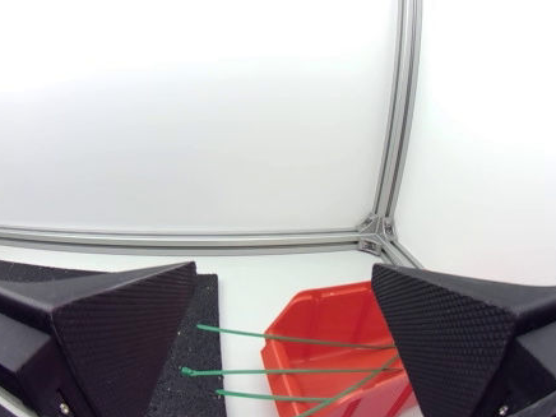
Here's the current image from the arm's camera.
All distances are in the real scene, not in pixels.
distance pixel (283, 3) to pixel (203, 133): 30 centimeters
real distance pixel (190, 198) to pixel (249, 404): 41 centimeters
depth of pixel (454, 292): 6 centimeters
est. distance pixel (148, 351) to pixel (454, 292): 9 centimeters
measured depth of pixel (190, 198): 58 centimeters
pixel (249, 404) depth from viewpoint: 29 centimeters
